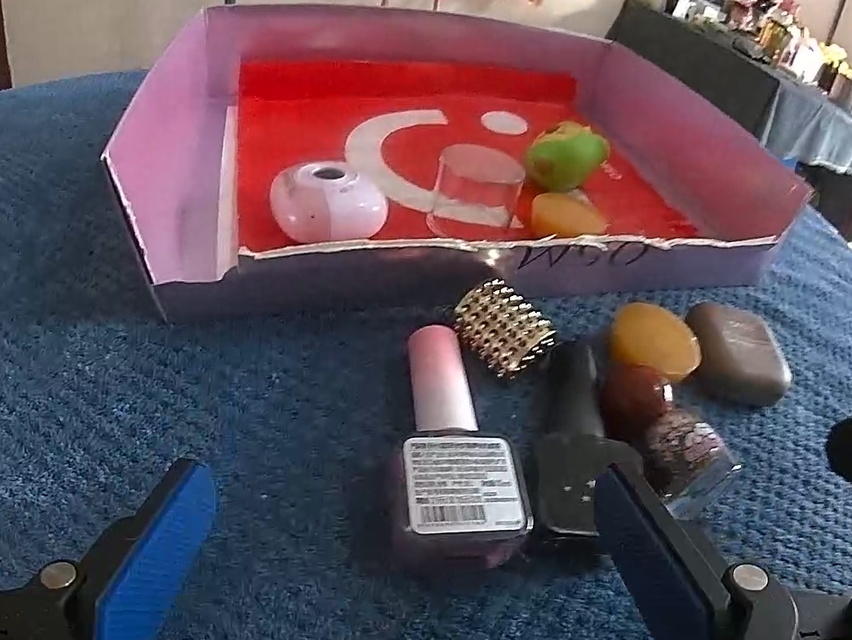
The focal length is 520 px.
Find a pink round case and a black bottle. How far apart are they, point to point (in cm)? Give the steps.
Pink round case: pixel (328, 201), depth ≈ 19.3 cm
Black bottle: pixel (570, 453), depth ≈ 13.7 cm
Gap across the image ≈ 11.2 cm
Depth gap = 19.3 - 13.7 = 5.6 cm
Straight-line distance = √(gap across the image² + depth gap²) = √(11.2² + 5.6²) = 12.5 cm
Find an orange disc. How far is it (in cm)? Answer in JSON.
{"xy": [565, 215], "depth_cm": 22.6}
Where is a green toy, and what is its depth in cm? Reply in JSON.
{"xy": [565, 156], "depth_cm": 25.8}
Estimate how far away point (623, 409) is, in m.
0.153
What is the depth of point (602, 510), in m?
0.102
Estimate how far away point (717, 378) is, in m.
0.177
